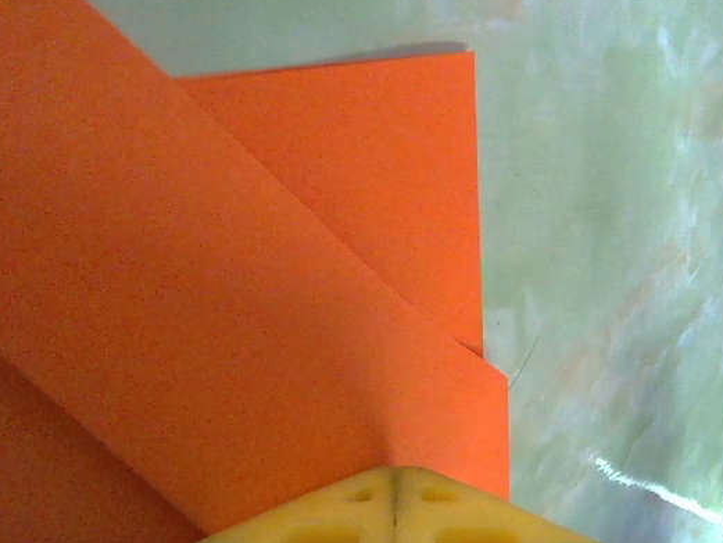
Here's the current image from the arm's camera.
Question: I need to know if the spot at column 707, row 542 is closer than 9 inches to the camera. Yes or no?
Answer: no

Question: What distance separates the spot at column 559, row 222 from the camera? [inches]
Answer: about 4.6 inches

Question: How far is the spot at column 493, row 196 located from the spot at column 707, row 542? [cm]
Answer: about 33.2 centimeters

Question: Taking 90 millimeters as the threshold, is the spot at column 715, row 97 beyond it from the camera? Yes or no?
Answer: yes

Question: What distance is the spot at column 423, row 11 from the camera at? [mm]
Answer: about 78 millimeters

